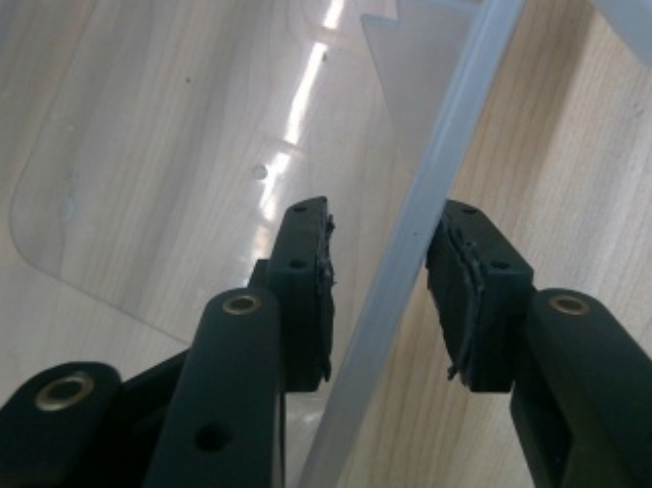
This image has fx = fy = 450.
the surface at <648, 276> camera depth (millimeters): 137
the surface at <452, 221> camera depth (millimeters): 97
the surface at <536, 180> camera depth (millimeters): 149
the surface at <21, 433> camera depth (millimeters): 55
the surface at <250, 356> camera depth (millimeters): 65
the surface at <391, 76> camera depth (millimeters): 166
